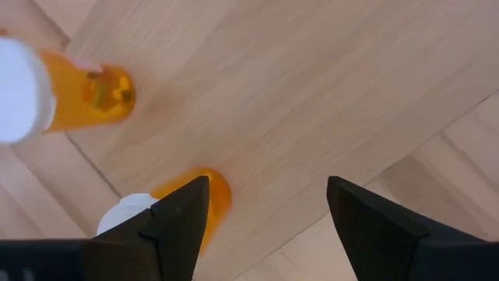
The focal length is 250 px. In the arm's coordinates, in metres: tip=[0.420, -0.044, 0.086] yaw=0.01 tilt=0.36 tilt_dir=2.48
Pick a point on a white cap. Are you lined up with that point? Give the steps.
White cap: at (28, 101)
Going straight down, the gripper lands at: (287, 163)
Error right in the image ≈ -0.098 m
Error up in the image ≈ 0.035 m
Image right, in the arm's axes = (cos(yaw), sin(yaw)) = (cos(0.01), sin(0.01)) = (1.000, 0.010)
Image up, in the arm's axes = (-sin(yaw), cos(yaw)) = (-0.010, 1.000)
Move = error right * image right + error up * image up = -0.098 * (1.000, 0.010) + 0.035 * (-0.010, 1.000) = (-0.098, 0.034) m
Target = tip + move = (0.420, -0.044) + (-0.098, 0.034) = (0.322, -0.010) m
Distance to move = sqrt((-0.098)^2 + 0.034^2) = 0.104 m
Lined up (within 0.02 m)? 0.104 >= 0.02, so no
